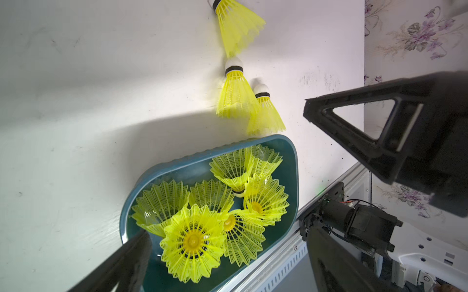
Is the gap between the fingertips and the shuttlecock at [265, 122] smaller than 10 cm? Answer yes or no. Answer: No.
